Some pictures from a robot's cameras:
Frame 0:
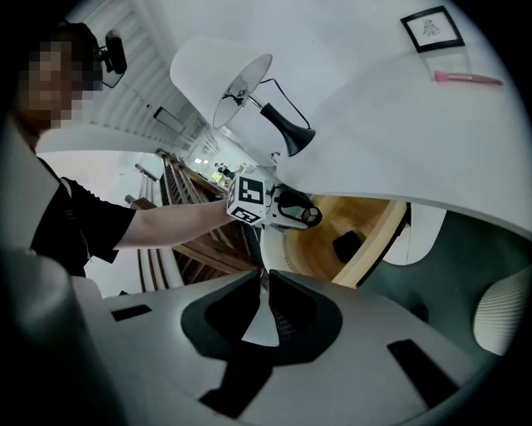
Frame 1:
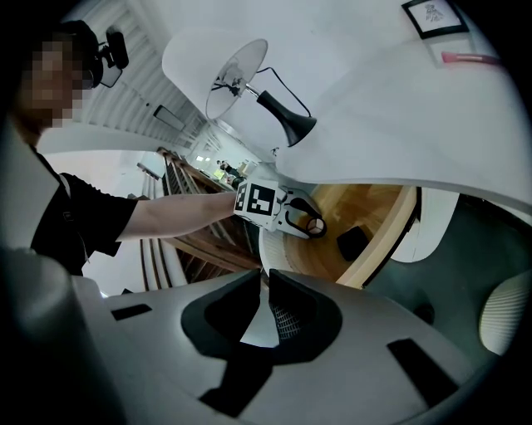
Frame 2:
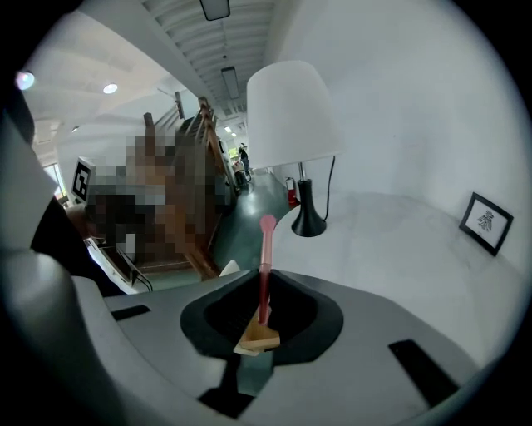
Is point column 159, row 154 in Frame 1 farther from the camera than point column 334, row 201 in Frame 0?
yes
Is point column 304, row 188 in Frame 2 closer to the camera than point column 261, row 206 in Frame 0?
no
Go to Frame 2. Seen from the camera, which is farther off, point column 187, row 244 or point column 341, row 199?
point column 187, row 244
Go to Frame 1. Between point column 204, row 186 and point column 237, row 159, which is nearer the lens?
point column 204, row 186
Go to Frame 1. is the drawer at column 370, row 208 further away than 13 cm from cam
yes
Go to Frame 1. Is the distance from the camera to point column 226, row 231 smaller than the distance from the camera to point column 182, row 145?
yes
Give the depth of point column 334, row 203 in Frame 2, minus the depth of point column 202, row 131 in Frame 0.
-297 cm
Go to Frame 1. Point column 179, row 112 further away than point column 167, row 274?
yes
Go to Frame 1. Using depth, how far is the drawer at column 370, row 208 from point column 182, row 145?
459 cm
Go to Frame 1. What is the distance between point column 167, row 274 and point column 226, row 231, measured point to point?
130 cm
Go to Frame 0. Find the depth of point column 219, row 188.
287 cm
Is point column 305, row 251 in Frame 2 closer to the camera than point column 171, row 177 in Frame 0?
yes
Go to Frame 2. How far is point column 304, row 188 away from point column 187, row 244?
101 cm
